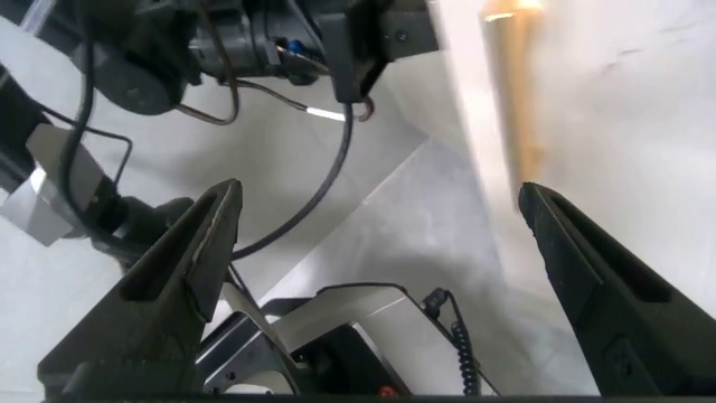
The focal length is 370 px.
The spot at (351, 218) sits 40 in from the camera.
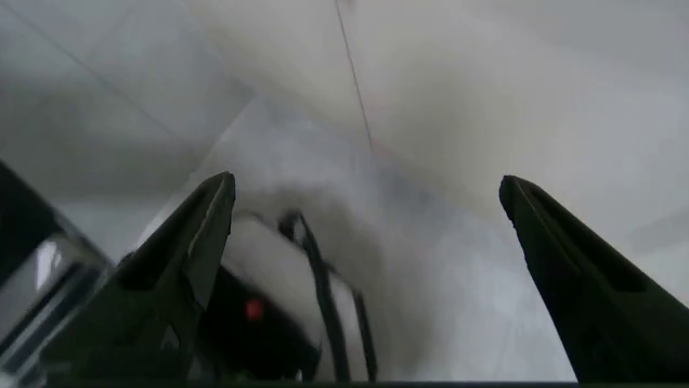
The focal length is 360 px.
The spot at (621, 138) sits 11 in from the camera.
